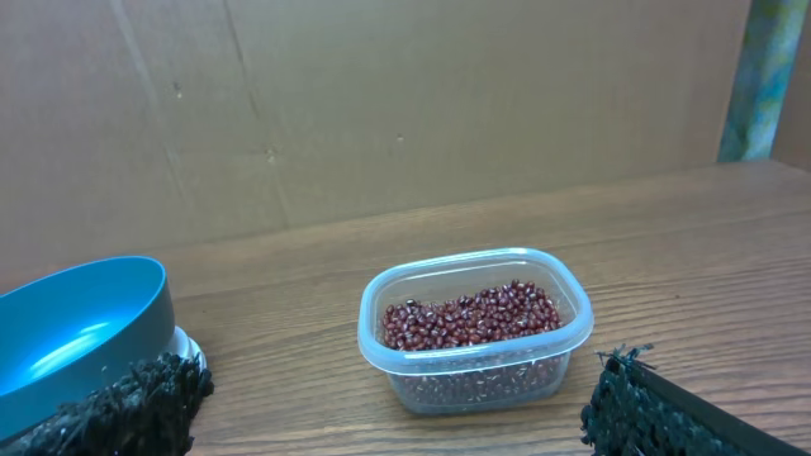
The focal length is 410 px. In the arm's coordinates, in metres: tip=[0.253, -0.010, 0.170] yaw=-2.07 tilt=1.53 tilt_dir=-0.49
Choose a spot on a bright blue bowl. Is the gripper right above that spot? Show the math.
Bright blue bowl: at (89, 317)
Spot straight below the gripper: below the image
Gap right in the image ≈ -0.313 m
Gap up in the image ≈ 0.227 m
Image right, in the arm's axes = (cos(yaw), sin(yaw)) = (cos(-2.07), sin(-2.07)) = (-0.479, -0.878)
Image up, in the arm's axes = (-sin(yaw), cos(yaw)) = (0.878, -0.479)
Move = gap right × image right + gap up × image up = -0.313 × (-0.479, -0.878) + 0.227 × (0.878, -0.479) = (0.349, 0.166) m
Goal = tip + move = (0.253, -0.010) + (0.349, 0.166) = (0.602, 0.156) m
Distance to move = √(0.349² + 0.166²) = 0.386 m
Lined up (within 0.02 m)? 0.386 ≥ 0.02, so no
